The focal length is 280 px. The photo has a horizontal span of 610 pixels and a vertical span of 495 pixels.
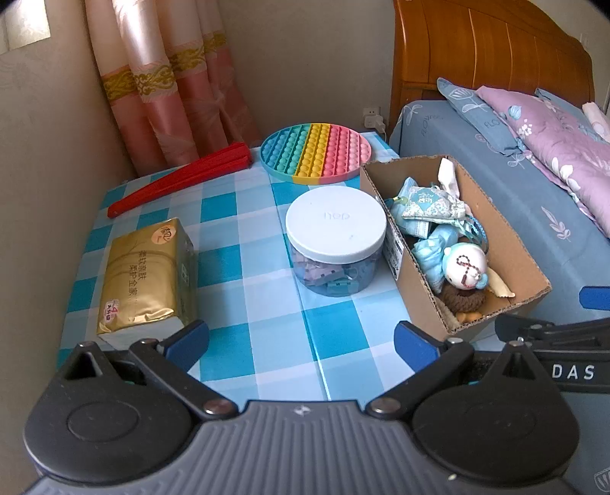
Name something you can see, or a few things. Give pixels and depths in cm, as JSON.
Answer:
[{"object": "tissue pack", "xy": [147, 274], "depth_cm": 25.4}]

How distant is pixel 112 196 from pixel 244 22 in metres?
0.829

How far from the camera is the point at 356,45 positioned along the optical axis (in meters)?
0.917

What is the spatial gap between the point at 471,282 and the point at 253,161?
1.318ft

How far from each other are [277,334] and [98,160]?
50.6 cm

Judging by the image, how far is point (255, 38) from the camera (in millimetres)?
835

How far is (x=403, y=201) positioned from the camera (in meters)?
0.321

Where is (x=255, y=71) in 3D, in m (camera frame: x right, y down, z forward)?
(-0.186, -0.729, 0.941)

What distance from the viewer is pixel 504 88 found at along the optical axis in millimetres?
916

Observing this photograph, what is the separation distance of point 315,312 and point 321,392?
85 mm

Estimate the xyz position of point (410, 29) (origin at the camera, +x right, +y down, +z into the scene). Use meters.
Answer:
(0.402, -0.839, 0.745)

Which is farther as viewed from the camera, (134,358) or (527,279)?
(527,279)

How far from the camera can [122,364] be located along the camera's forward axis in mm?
76

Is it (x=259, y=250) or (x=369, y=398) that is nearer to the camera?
(x=369, y=398)

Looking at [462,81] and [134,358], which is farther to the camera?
[462,81]

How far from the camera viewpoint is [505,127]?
0.701m

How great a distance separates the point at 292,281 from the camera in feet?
1.033

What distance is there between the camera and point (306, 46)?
90.1 cm
